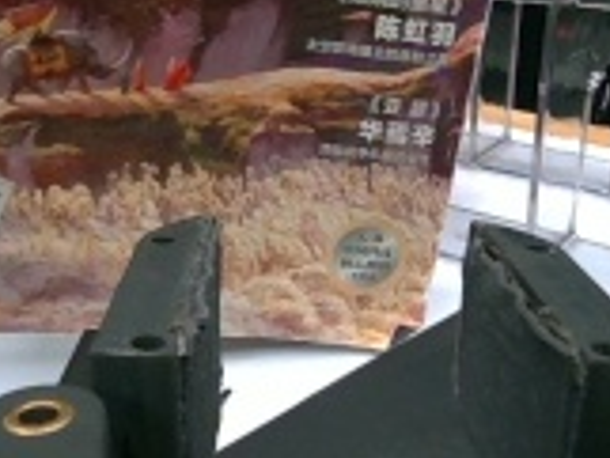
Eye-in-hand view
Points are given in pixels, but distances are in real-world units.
The spot at x=388, y=255 and the spot at x=562, y=414 are 0.221 metres apart.
The Euclidean distance from the spot at x=392, y=372 to the spot at x=342, y=452 measures 0.036 metres.
Comparing how far the spot at x=437, y=380 and the spot at x=104, y=92 are from the camera, the farther is the spot at x=104, y=92.
Measured from the camera, the spot at x=392, y=372 is 0.236 metres away.
The z-distance from the camera to the spot at x=342, y=452 is 0.207 metres.
Between the spot at x=115, y=28 and the spot at x=562, y=414, the one closer to the camera is the spot at x=562, y=414.
Looking through the camera, the spot at x=388, y=255 is about 0.297 metres away.
The distance of the spot at x=437, y=380 from the spot at x=115, y=28 is about 0.147 metres.
